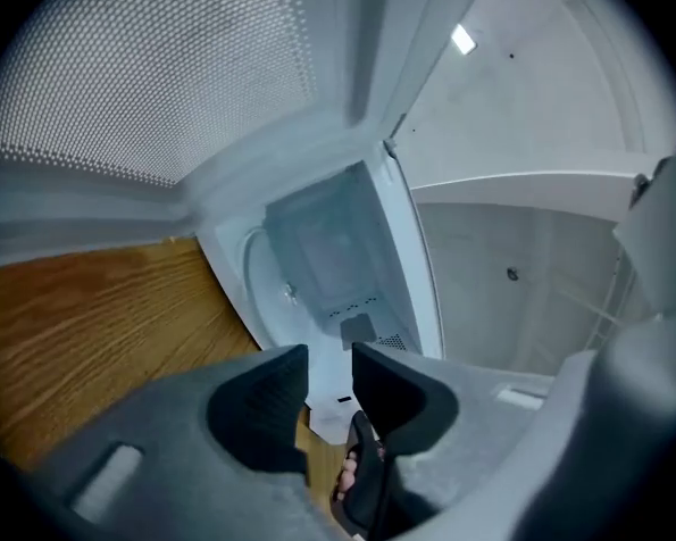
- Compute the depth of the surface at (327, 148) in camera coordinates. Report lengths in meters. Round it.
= 0.12
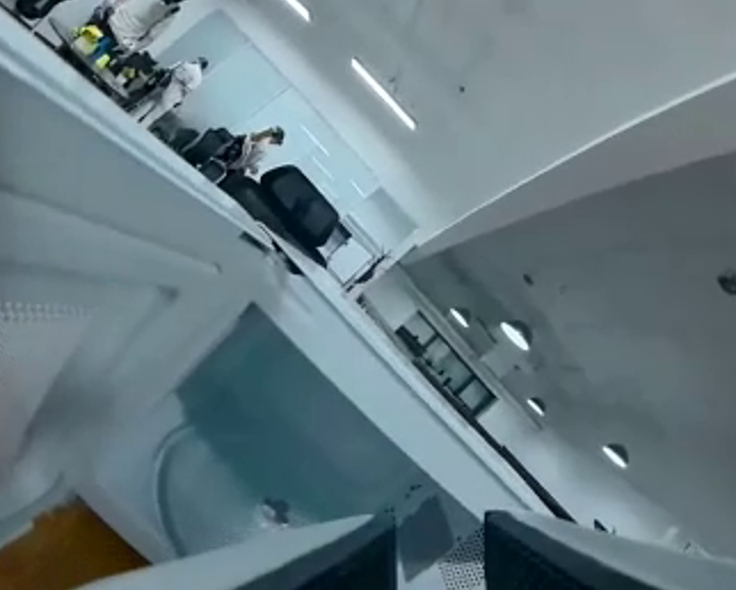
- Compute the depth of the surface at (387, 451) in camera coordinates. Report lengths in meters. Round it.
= 0.45
